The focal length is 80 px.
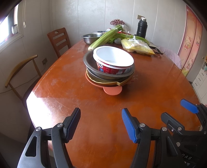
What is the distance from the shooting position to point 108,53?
9.24 inches

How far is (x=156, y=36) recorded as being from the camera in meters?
0.87

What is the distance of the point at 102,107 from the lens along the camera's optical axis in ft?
0.63

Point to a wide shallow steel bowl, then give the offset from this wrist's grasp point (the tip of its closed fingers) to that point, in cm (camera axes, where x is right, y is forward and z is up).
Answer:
(90, 67), offset (-2.6, 4.4, 8.2)

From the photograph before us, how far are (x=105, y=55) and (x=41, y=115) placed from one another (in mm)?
261

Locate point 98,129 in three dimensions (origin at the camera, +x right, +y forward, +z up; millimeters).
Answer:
(-9, 155, -87)

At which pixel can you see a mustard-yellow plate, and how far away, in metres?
[112, 82], 0.192 metres

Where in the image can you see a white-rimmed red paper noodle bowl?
[113, 59]

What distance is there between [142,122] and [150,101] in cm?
7.1

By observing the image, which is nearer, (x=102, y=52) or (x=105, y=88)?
(x=105, y=88)

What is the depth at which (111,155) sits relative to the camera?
0.379 feet

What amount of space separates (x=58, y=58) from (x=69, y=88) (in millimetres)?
255

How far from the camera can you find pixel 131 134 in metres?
0.07

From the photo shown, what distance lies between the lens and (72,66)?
312 mm

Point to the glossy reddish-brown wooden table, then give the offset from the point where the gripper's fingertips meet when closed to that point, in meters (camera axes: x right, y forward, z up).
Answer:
[148,82], offset (0.172, 0.128, 0.056)

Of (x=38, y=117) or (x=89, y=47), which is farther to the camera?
(x=89, y=47)

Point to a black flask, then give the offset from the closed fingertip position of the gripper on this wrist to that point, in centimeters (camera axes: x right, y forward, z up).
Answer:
(141, 29), offset (39.5, 42.2, 62.0)

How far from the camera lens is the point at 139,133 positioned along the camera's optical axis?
0.07m

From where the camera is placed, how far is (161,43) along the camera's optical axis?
3.053 ft

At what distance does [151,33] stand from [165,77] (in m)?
1.11

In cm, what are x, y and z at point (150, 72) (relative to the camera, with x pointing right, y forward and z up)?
(22.0, 30.8, 7.5)

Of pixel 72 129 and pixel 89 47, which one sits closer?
pixel 72 129
